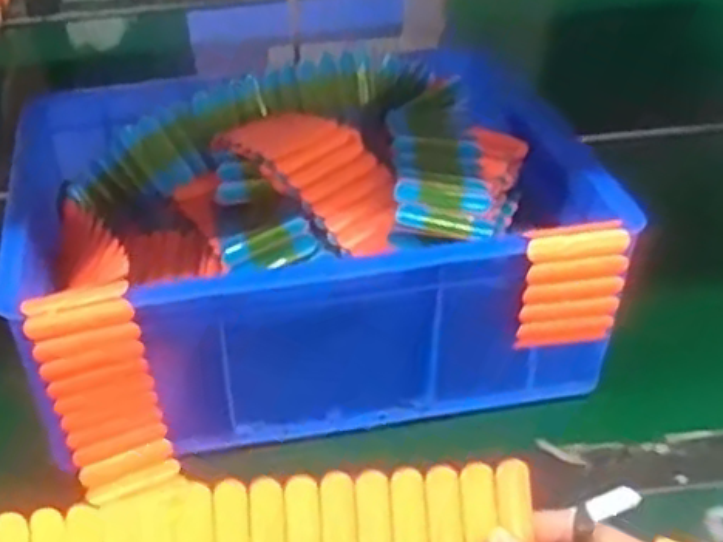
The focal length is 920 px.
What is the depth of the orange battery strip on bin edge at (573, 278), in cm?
58.5
